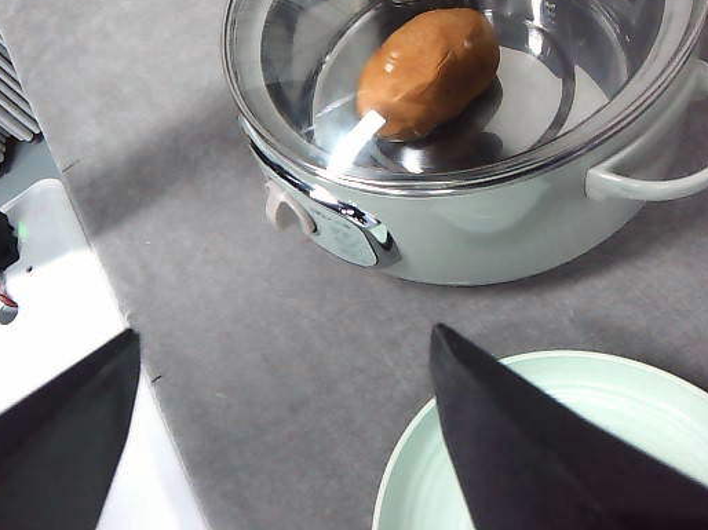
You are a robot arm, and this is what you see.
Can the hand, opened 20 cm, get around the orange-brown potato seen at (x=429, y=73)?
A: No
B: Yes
B: Yes
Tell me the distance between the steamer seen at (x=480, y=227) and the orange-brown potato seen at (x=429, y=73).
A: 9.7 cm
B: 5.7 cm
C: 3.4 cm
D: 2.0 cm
A: 9.7 cm
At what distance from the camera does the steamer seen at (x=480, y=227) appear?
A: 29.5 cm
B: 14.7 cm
A: 29.5 cm
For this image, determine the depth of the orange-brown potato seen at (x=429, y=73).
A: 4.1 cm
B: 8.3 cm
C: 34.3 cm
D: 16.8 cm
C: 34.3 cm
